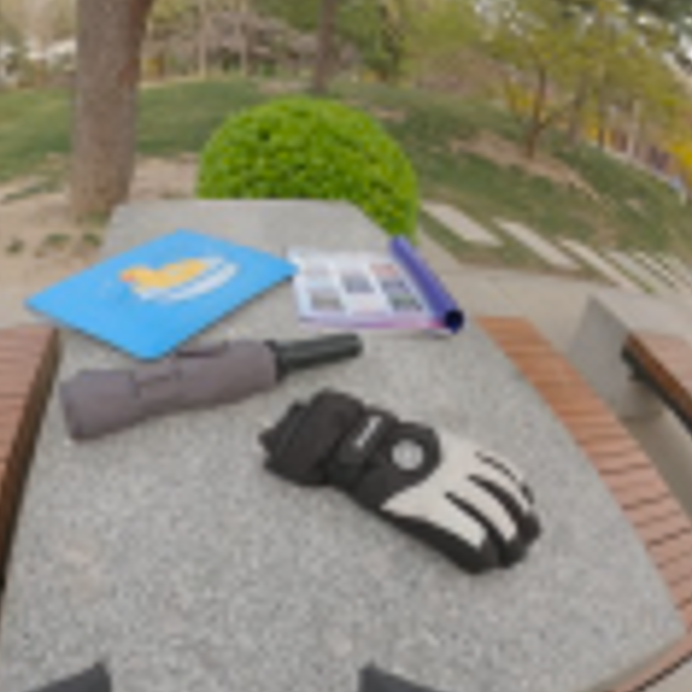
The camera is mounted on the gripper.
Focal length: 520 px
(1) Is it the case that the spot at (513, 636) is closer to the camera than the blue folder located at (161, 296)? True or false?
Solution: True.
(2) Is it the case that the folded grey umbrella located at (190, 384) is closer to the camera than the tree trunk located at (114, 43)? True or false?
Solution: True.
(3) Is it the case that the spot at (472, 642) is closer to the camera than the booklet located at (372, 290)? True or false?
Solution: True.
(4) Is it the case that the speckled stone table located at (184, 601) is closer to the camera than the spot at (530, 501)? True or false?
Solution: True.
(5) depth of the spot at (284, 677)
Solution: About 28.4 cm from the camera.
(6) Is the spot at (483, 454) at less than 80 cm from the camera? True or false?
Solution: True.
